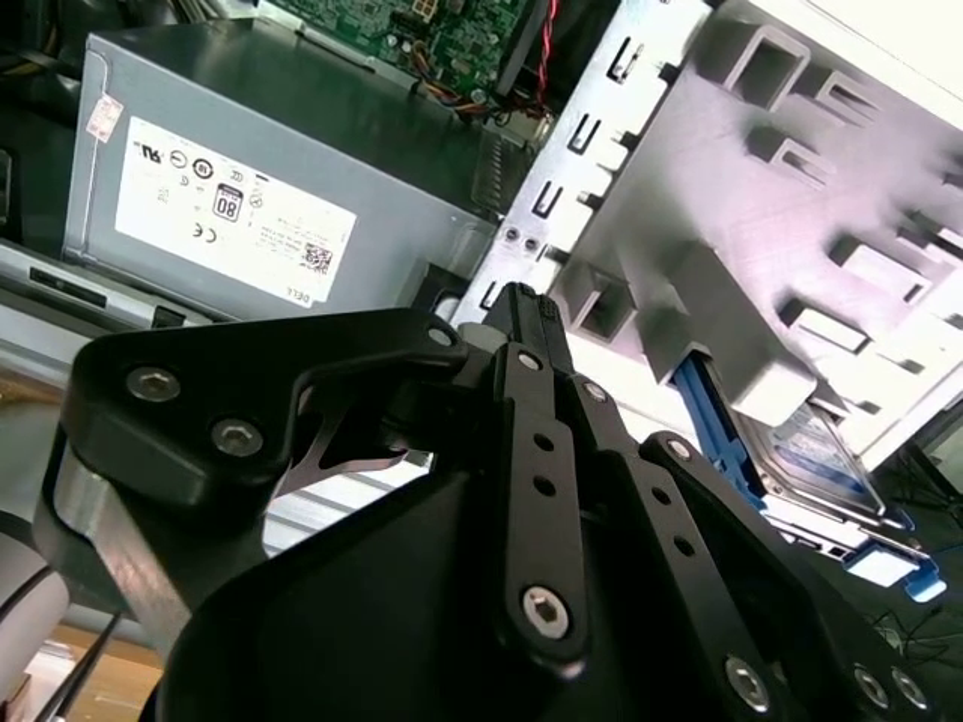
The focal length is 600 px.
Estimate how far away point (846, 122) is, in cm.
32.1
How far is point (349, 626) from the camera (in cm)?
6.1
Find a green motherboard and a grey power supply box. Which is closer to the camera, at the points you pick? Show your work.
Green motherboard: pixel (467, 33), depth ≈ 29.6 cm
Grey power supply box: pixel (259, 179), depth ≈ 19.9 cm
Depths: 19.9 < 29.6
Closer: grey power supply box
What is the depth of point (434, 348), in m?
0.112
